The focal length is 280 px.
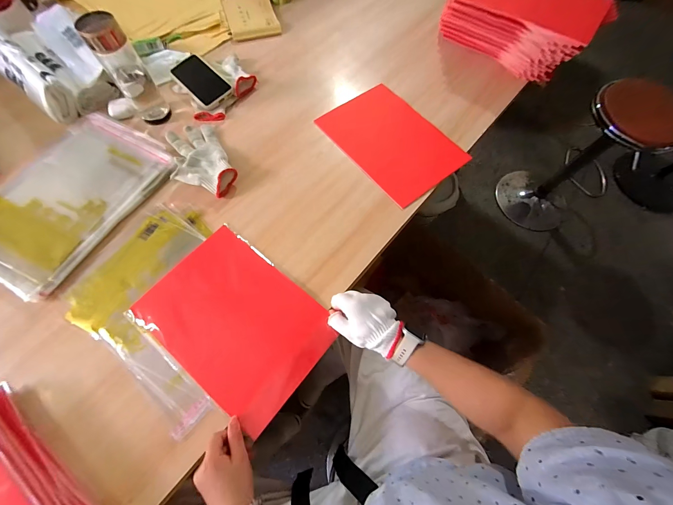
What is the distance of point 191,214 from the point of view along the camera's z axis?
1.771 feet

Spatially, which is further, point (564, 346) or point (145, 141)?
point (564, 346)

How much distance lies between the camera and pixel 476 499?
0.878 feet

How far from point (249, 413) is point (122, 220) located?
0.417 meters

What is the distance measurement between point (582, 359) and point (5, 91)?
80.81 inches

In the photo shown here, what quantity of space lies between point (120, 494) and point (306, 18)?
1.075 meters

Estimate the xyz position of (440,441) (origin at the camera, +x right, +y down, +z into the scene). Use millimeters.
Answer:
(162, 296, 444)

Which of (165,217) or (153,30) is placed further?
(153,30)

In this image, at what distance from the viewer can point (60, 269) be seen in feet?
1.575

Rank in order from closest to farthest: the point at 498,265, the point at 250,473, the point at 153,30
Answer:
1. the point at 250,473
2. the point at 153,30
3. the point at 498,265

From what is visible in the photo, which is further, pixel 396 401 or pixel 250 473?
pixel 396 401

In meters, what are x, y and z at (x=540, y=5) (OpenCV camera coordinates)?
(0.426, -0.514, 0.592)

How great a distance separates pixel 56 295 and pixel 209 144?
0.382 meters

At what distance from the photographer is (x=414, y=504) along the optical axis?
10.94 inches

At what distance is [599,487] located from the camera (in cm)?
18.7

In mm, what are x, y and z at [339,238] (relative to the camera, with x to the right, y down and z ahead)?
(5, -26, 533)

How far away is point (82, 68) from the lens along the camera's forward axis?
0.613 metres

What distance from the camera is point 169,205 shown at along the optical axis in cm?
54.9

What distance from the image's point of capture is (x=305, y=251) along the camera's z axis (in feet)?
1.711

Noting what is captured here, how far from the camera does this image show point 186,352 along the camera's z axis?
45.0 cm

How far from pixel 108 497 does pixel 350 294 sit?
41.3 centimetres

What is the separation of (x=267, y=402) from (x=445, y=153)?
59.3 centimetres

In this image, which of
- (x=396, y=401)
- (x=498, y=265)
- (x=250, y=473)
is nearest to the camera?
(x=250, y=473)
